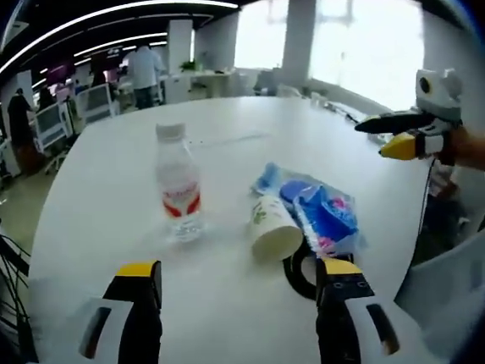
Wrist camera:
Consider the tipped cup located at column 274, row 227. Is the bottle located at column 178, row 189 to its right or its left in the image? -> left
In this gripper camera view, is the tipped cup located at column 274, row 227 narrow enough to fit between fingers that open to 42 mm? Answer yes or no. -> No
